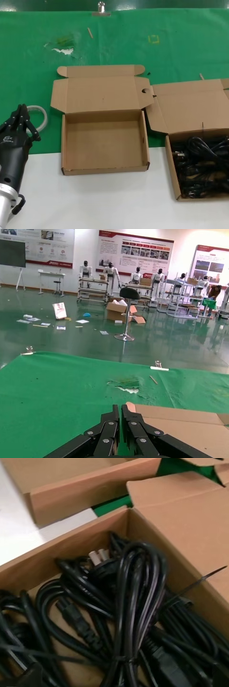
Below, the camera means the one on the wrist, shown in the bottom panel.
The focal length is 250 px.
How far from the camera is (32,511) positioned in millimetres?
290

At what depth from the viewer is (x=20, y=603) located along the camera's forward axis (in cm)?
23.7

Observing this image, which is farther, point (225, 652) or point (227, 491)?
point (227, 491)

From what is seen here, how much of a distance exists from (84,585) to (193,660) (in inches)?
4.51

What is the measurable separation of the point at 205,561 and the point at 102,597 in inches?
4.15

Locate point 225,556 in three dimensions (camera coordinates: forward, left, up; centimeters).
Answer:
(25.4, -11.3, 1.7)

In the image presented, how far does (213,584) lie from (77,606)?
5.17 inches

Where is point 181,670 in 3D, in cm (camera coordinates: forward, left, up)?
(20.6, -5.5, -8.1)

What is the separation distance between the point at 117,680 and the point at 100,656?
51 mm

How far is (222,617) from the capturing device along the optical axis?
0.219 m

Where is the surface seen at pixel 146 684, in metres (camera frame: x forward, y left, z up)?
(0.223, -0.028, -0.099)

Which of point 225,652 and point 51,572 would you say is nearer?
point 225,652

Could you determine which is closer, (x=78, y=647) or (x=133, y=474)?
(x=78, y=647)

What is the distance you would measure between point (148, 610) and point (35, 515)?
7.10 inches

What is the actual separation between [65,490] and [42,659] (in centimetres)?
18.2

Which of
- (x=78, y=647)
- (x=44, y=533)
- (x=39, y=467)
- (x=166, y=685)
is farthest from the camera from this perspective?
(x=39, y=467)

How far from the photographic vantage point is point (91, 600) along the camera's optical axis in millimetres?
237

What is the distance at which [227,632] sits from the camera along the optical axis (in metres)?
0.220

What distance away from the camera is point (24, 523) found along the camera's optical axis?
1.047ft

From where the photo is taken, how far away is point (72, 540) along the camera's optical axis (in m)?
0.249

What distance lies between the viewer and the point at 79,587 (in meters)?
0.240

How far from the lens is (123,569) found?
0.694 ft

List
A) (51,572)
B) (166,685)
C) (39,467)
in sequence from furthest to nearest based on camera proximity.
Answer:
(39,467) → (51,572) → (166,685)
